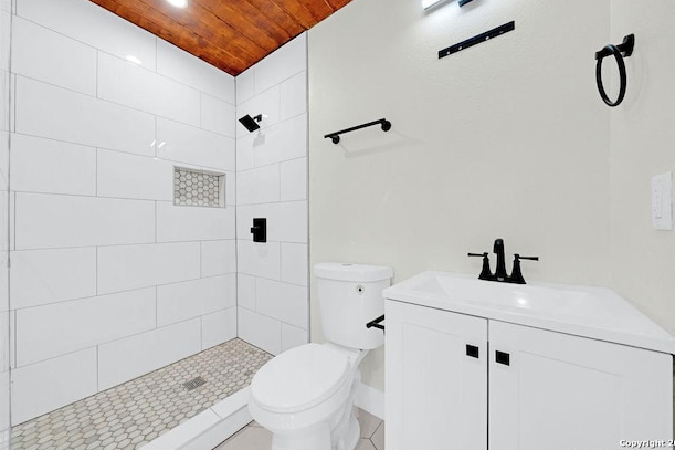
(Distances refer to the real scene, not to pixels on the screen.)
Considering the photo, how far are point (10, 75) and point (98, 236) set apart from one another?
2.76 ft

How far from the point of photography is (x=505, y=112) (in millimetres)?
1055

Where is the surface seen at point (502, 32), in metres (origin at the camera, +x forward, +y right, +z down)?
(1.06, 0.66, -0.77)

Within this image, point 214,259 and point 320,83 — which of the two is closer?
point 320,83

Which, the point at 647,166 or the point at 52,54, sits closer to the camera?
the point at 647,166

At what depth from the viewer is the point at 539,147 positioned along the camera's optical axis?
0.99 meters

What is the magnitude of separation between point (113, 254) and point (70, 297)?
28cm

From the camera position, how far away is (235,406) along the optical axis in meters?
1.37

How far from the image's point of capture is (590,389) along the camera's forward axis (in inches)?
22.2

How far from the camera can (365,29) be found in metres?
1.47

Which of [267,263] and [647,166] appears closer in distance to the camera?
[647,166]

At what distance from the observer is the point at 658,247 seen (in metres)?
0.60

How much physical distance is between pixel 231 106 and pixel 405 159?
164 centimetres

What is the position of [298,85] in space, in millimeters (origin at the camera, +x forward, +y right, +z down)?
(1788, -258, -937)

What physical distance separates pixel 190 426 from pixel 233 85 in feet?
7.63

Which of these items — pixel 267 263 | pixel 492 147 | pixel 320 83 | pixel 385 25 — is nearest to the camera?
pixel 492 147

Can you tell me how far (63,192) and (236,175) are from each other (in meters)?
1.04

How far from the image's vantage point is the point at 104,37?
1575mm

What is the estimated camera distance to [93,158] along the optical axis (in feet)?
5.00

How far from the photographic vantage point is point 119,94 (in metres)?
1.63

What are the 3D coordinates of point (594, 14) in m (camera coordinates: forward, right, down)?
(0.89, 0.87, -0.71)

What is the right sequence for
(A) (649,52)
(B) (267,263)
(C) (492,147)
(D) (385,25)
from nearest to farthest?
(A) (649,52), (C) (492,147), (D) (385,25), (B) (267,263)

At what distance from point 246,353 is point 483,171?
6.39 ft
